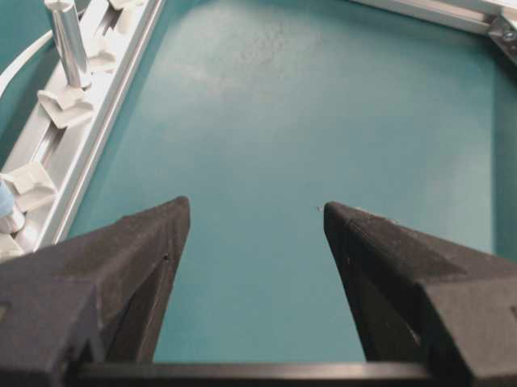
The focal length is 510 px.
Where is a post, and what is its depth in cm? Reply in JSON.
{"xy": [69, 42], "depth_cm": 22.3}
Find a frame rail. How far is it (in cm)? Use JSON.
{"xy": [91, 137], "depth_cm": 24.8}
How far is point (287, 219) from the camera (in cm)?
26.9
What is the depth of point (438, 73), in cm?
32.9
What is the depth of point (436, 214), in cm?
28.3
